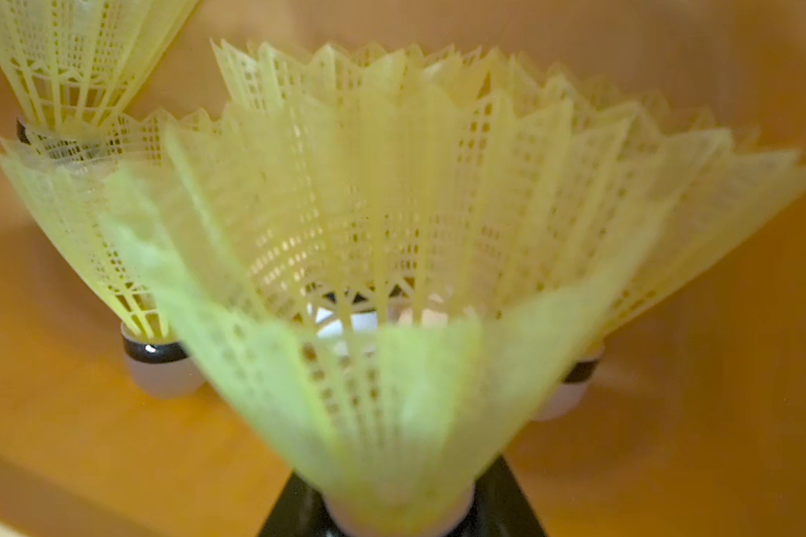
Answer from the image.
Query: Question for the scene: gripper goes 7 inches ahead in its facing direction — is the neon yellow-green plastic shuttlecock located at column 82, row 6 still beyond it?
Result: no
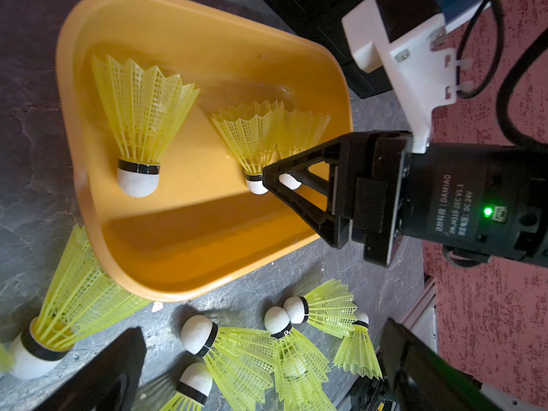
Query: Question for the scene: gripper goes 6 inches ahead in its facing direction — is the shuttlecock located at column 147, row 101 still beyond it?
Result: no
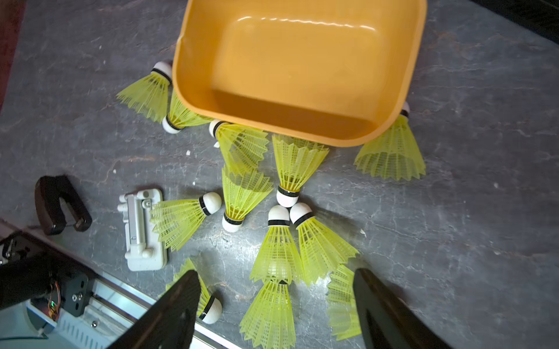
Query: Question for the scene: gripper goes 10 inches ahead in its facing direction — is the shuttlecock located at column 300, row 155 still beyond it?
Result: no
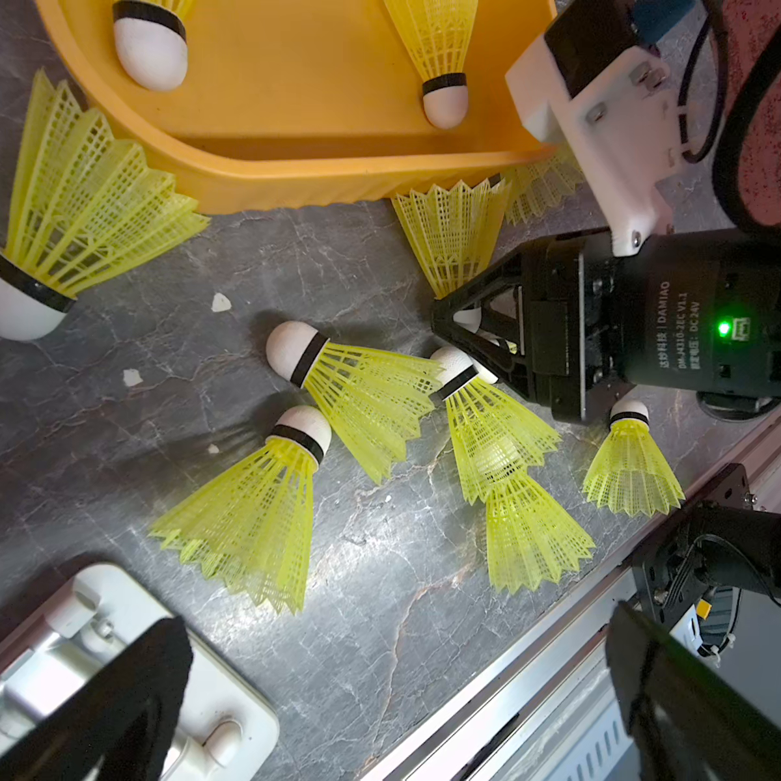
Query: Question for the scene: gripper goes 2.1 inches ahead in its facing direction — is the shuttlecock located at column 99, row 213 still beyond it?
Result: yes
